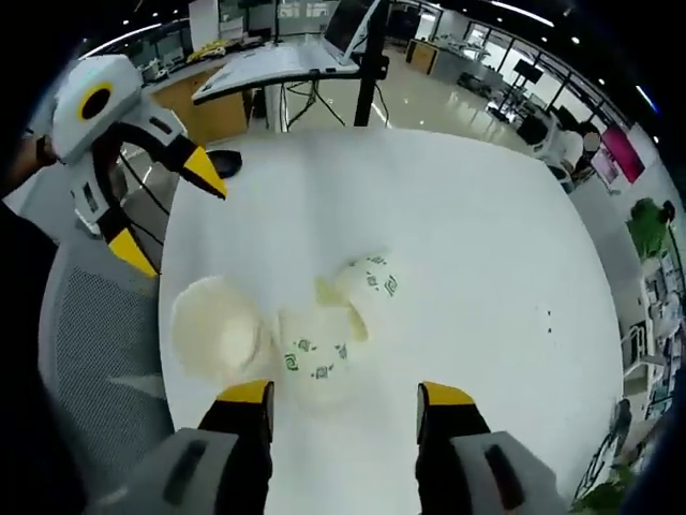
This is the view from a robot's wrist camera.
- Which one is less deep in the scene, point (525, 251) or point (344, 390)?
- Point (344, 390).
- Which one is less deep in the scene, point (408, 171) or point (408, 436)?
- Point (408, 436).
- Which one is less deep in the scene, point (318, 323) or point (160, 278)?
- Point (318, 323).
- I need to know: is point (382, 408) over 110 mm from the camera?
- Yes.
